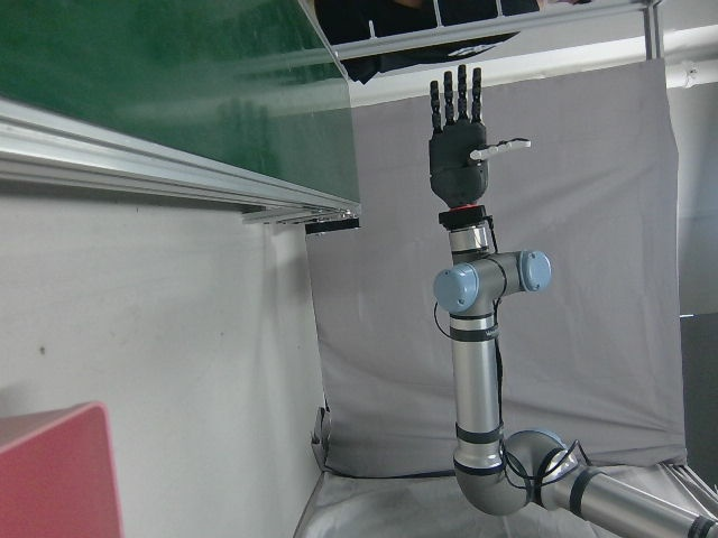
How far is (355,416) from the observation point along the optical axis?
4.616 ft

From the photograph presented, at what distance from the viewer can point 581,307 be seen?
4.329 ft

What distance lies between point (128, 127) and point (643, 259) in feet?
4.288

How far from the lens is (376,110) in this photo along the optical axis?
1.336 meters

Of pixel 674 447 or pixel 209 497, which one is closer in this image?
pixel 209 497

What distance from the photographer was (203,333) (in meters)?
0.755

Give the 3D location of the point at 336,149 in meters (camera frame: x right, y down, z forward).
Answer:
(-0.042, -0.200, 0.871)

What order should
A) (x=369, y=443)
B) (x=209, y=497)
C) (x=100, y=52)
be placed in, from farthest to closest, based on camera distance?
(x=369, y=443), (x=209, y=497), (x=100, y=52)

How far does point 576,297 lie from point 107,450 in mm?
1197

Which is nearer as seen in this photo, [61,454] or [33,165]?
[33,165]

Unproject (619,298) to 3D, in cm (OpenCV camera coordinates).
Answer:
(65.1, 7.6, 130.1)

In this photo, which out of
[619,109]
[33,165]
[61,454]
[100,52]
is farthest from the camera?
[619,109]

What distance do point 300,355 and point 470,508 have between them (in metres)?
0.515

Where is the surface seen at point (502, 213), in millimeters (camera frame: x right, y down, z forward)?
(360, -141, 1323)

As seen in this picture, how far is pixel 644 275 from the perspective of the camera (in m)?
1.284

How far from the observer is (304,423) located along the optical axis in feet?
4.025

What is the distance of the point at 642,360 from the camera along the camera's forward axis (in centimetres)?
131.1

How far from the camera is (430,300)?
1370mm

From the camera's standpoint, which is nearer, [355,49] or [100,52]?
[100,52]

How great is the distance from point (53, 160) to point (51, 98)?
0.083 feet

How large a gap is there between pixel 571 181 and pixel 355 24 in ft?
2.466

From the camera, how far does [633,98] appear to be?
1.238 metres

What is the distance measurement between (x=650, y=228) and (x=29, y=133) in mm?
1361
